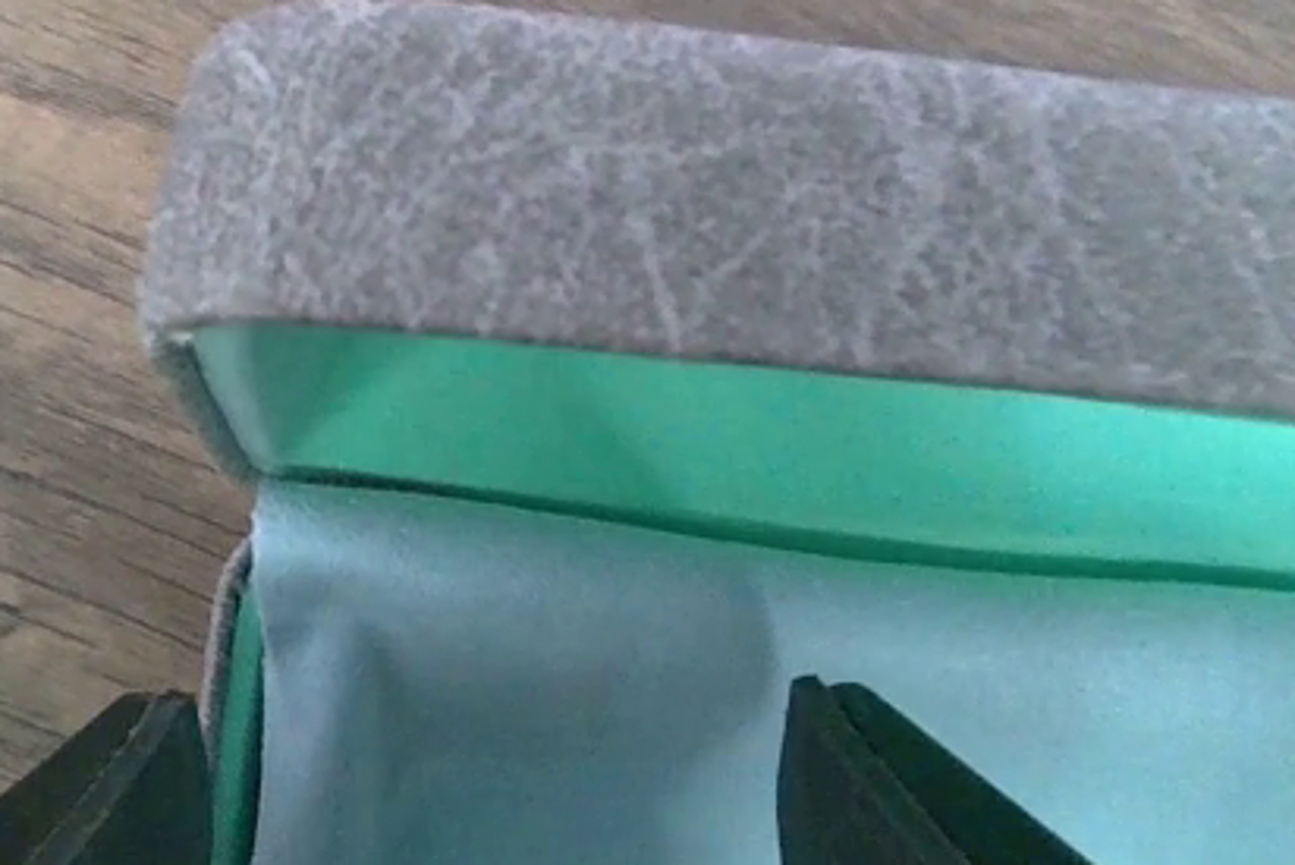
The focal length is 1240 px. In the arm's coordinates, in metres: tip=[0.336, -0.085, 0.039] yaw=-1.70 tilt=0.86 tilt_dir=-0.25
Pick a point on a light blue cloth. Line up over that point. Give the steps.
Light blue cloth: at (513, 860)
Spot straight below the gripper: (477, 771)
Error right in the image ≈ 0.003 m
Error up in the image ≈ -0.008 m
Image right, in the arm's axes = (cos(yaw), sin(yaw)) = (cos(-1.70), sin(-1.70)) = (-0.129, -0.992)
Image up, in the arm's axes = (-sin(yaw), cos(yaw)) = (0.992, -0.129)
Move = error right × image right + error up × image up = 0.003 × (-0.129, -0.992) + (-0.008) × (0.992, -0.129) = (-0.008, -0.002) m
Target = tip + move = (0.336, -0.085) + (-0.008, -0.002) = (0.328, -0.087) m
Distance to move = √((-0.008)² + (-0.002)²) = 0.008 m
Lined up to begin with (within 0.02 m)? 0.008 < 0.02, so yes
